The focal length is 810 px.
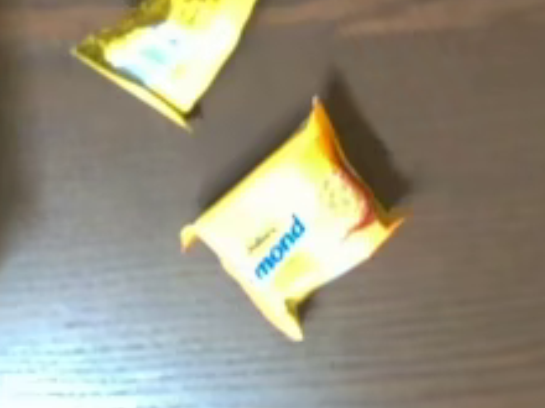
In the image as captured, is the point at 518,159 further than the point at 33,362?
No

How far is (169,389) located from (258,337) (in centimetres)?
4.2

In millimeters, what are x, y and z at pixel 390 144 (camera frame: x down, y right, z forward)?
(-24, 48, 323)

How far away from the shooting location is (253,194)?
0.305 m

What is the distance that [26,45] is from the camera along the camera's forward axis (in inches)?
12.99

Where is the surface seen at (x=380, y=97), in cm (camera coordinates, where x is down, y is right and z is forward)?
(-4.3, 4.4, 32.1)

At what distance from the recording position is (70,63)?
1.081 feet

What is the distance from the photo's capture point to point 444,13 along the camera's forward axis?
315 millimetres

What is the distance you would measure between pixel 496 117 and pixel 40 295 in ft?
0.653

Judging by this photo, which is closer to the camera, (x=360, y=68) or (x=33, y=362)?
(x=360, y=68)

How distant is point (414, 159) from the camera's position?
12.72 inches

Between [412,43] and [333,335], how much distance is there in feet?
0.402

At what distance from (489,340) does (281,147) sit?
0.115 m

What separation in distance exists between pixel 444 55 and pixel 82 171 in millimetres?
154

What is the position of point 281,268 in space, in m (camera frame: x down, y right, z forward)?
(0.023, 0.004, 0.305)

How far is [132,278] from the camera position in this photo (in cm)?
33.8

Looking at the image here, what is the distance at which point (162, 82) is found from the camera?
0.992 ft

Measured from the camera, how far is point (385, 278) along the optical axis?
330mm

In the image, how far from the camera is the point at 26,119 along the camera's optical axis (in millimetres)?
333

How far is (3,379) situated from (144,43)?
15.5 centimetres
